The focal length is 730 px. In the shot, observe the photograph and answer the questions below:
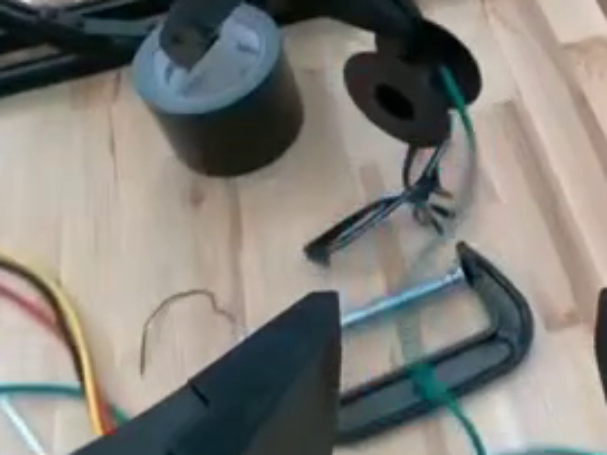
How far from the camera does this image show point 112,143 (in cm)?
58.9

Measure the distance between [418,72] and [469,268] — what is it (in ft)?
0.43

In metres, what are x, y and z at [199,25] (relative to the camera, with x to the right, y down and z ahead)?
(-0.045, -0.090, 0.327)

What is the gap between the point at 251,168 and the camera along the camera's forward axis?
538 millimetres

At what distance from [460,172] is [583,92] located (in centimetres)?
11.5

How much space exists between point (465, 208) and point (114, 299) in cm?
24.6

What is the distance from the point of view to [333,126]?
1.798ft

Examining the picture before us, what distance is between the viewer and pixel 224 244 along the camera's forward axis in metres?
0.51

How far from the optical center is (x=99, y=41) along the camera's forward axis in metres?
0.61

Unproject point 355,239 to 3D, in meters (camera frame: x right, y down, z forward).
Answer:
(0.037, 0.008, 0.489)

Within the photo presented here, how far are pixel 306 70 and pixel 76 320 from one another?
255 millimetres

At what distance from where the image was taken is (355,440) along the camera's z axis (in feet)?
1.37

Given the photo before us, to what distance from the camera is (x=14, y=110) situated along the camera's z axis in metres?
0.64

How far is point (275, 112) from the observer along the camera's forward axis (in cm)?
51.2

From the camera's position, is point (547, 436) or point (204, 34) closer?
point (204, 34)

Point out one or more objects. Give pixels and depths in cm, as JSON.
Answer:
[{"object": "black C-clamp", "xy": [503, 337], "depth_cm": 41.6}]

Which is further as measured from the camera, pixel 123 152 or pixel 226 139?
pixel 123 152

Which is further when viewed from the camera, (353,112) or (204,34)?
(353,112)
